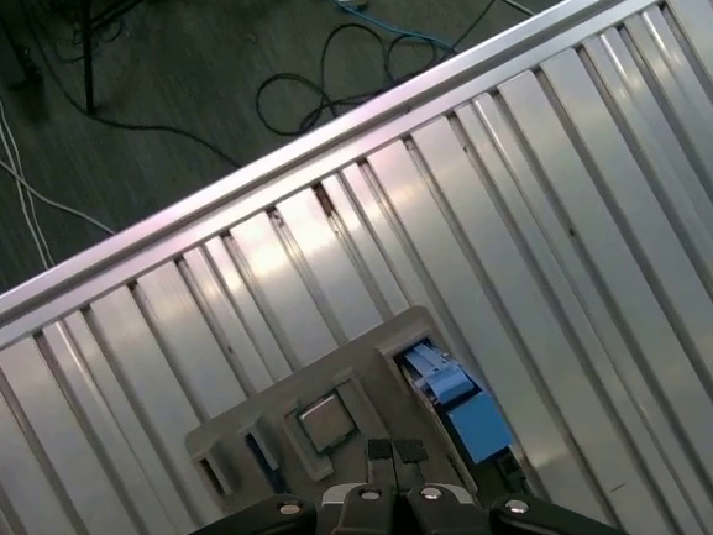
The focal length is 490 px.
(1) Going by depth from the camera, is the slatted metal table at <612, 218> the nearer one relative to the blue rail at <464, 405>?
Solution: no
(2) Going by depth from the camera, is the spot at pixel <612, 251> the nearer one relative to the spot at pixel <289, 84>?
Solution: yes
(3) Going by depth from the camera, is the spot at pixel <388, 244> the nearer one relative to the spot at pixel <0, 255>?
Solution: yes
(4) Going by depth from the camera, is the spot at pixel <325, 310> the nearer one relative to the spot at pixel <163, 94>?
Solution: yes
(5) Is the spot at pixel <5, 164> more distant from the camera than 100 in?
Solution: no
